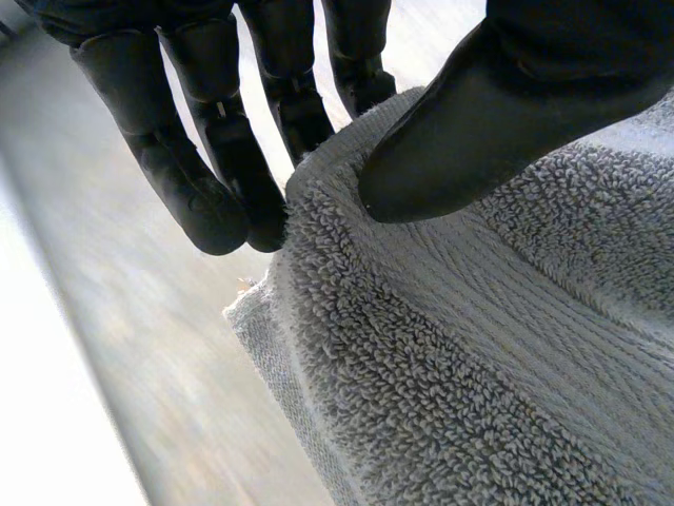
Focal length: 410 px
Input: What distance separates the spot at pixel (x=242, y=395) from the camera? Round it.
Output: Measured from the camera, the spot at pixel (x=242, y=395) is 53 centimeters away.
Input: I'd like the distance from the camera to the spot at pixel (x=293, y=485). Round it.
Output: The range from the camera to the spot at pixel (x=293, y=485) is 48 centimeters.
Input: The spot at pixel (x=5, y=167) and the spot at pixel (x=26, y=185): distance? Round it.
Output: The real-world distance between the spot at pixel (x=5, y=167) and the spot at pixel (x=26, y=185) is approximately 6 centimeters.
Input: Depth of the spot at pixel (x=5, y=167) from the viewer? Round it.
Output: From the viewpoint of this photo, the spot at pixel (x=5, y=167) is 71 centimeters away.
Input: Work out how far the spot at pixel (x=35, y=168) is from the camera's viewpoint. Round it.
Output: The depth of the spot at pixel (x=35, y=168) is 71 centimeters.
